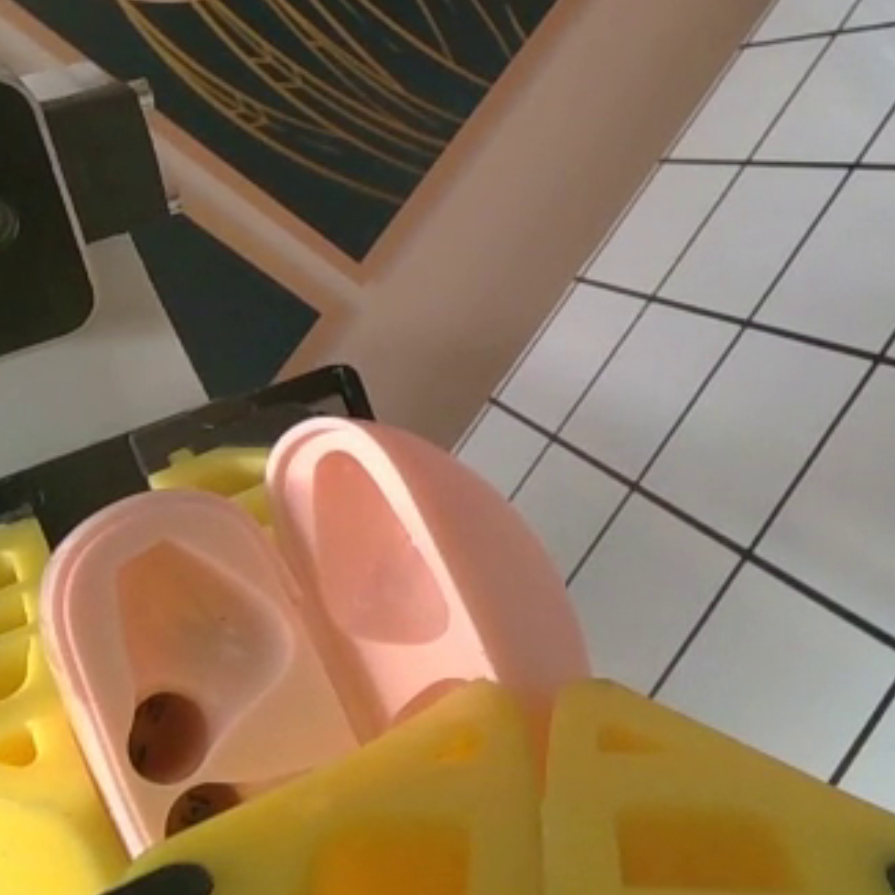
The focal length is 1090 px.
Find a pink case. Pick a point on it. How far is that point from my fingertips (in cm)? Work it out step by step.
Where the fingertips would meet: at (544, 749), depth ~ 9.3 cm
Pink case: at (226, 660), depth ~ 9.8 cm
Ahead = object depth - fingertip depth = 9.8 - 9.3 = 0.5 cm
Right of the fingertips ~ -2.9 cm
Down from the fingertips ~ -0.6 cm
Total distance = sqrt(ahead**2 + right**2 + down**2) = sqrt(0.5**2 + (-2.9)**2 + (-0.6)**2) = 3.0 cm
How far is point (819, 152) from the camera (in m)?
0.59
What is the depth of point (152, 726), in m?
0.10
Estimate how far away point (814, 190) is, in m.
0.57
